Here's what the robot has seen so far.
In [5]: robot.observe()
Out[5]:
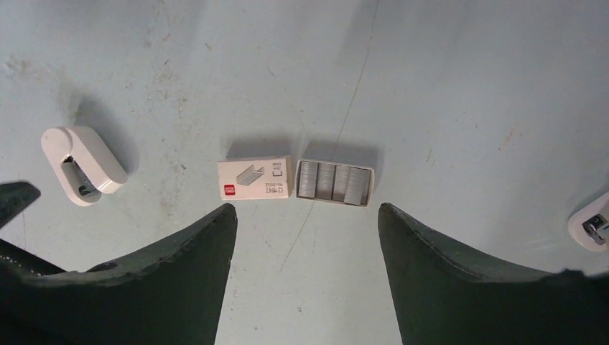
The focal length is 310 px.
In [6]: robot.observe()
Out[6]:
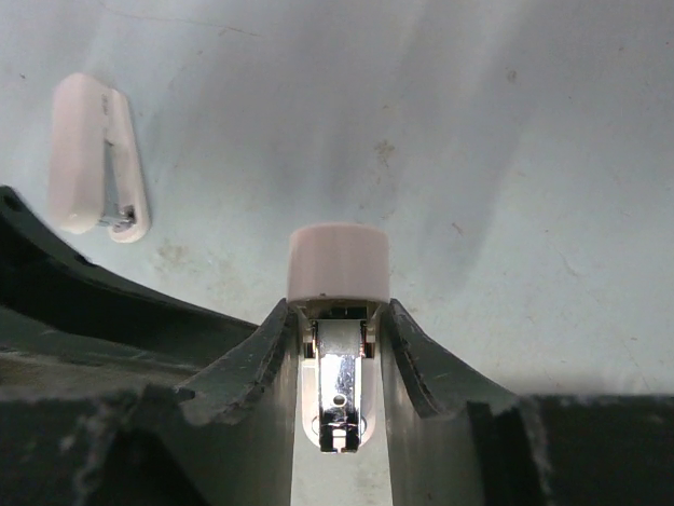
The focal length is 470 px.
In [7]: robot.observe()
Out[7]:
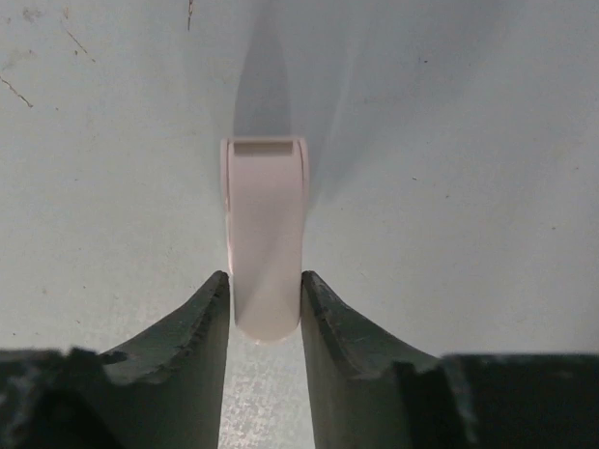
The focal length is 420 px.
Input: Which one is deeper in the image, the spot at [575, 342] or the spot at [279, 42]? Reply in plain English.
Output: Of the spot at [279, 42] and the spot at [575, 342], the camera is farther from the spot at [575, 342].
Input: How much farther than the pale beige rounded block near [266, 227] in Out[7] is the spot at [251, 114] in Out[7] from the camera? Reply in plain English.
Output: The depth gap between the pale beige rounded block near [266, 227] in Out[7] and the farther spot at [251, 114] in Out[7] is 0.023 metres.
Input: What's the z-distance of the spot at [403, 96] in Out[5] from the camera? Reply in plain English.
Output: The spot at [403, 96] in Out[5] has a depth from the camera of 0.224 metres.
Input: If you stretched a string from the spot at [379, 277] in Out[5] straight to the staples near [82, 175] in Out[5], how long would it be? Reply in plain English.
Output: Between the spot at [379, 277] in Out[5] and the staples near [82, 175] in Out[5], the distance is 0.256 metres.
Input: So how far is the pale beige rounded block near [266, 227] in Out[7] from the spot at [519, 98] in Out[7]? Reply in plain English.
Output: A string stretched from the pale beige rounded block near [266, 227] in Out[7] to the spot at [519, 98] in Out[7] would measure 0.107 metres.
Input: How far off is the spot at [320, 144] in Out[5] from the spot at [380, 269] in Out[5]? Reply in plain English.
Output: The distance from the spot at [380, 269] in Out[5] to the spot at [320, 144] in Out[5] is 0.111 metres.
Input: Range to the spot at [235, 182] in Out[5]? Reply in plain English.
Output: From the lens, the spot at [235, 182] in Out[5] is about 0.236 metres away.
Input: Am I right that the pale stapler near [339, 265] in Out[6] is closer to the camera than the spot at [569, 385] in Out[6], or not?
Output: Yes
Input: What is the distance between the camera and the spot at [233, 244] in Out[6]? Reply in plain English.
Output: Looking through the camera, the spot at [233, 244] in Out[6] is about 0.275 metres away.
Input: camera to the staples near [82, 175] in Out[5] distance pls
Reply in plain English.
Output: The distance between the lens and the staples near [82, 175] in Out[5] is 0.252 metres.
